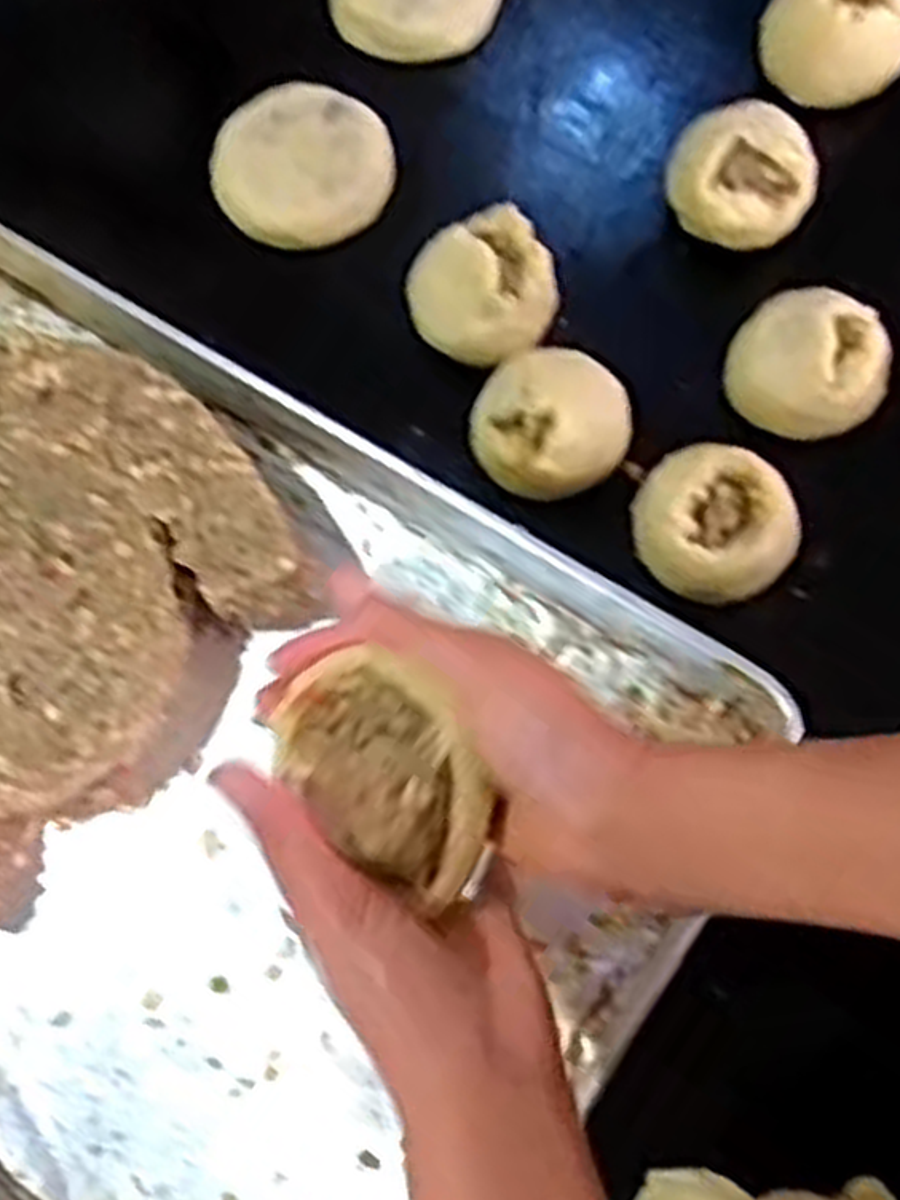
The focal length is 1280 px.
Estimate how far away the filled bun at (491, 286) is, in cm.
69.3
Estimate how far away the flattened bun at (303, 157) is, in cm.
75.2
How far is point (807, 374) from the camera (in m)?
0.63
